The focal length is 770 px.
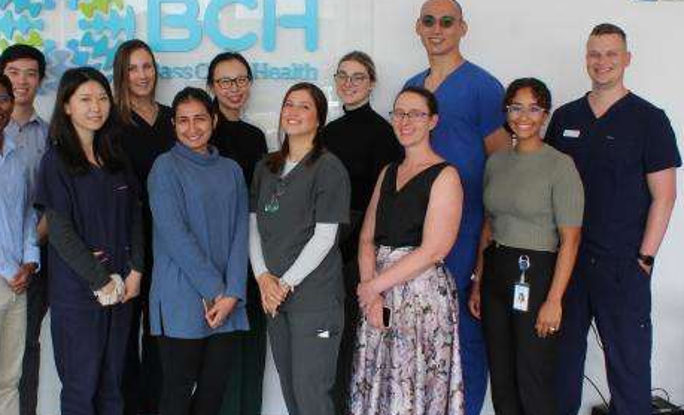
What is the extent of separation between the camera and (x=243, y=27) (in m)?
3.71

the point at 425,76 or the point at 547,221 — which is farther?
the point at 425,76

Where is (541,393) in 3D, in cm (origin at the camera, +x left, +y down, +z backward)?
(-77, 71, -303)

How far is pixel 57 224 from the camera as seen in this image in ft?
9.14

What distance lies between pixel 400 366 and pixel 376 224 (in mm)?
519

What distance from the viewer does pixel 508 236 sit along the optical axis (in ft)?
9.71

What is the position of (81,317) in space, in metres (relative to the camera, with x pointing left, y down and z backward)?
(0.98, 0.41, -2.88)

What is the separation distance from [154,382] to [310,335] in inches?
40.4

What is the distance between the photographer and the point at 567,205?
9.41ft

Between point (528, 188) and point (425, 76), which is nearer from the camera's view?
point (528, 188)

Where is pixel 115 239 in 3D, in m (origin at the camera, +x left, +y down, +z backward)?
(0.86, 0.12, -2.90)

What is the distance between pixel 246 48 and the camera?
3.72 m

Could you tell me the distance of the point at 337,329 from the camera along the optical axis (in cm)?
288

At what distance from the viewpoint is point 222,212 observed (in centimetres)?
287

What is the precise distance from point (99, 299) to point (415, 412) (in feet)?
4.04

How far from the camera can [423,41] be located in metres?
3.35

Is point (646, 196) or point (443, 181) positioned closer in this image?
point (443, 181)

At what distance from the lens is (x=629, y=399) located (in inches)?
131

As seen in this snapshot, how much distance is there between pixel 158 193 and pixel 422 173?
963 millimetres

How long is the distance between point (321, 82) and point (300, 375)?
59.9 inches

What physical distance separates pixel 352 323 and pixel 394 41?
138 centimetres
